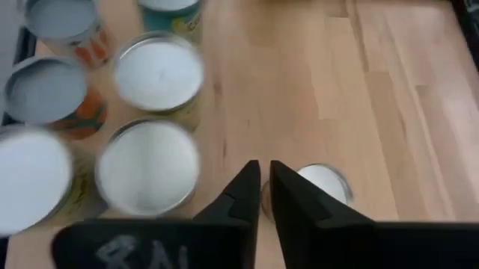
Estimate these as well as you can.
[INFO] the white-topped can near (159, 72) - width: 6.7 centimetres.
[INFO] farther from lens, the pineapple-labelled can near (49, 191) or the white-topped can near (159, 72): The white-topped can.
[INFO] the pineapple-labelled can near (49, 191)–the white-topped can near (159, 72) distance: 11.0 centimetres.
